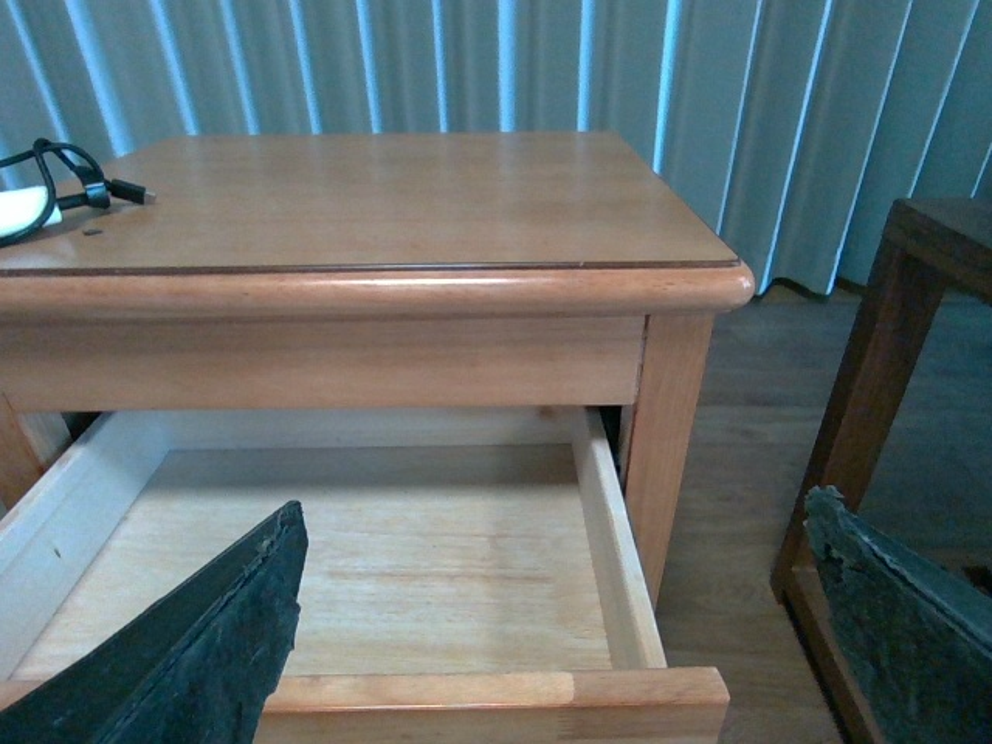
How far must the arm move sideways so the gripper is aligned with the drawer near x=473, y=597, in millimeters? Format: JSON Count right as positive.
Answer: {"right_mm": -23}
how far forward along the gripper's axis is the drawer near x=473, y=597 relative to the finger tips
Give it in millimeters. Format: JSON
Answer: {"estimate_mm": 184}
